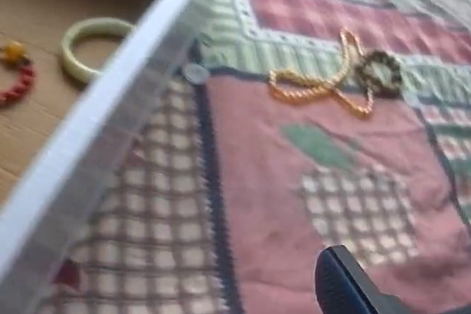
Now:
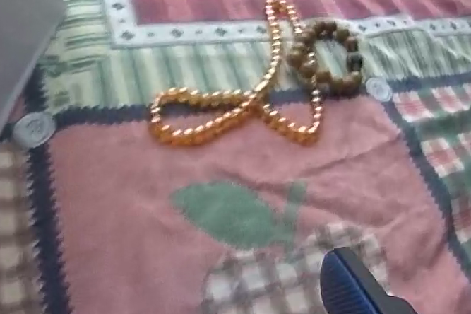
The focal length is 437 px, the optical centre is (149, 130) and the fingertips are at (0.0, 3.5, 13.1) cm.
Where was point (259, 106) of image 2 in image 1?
[334, 89]
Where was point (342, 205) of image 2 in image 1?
[383, 158]
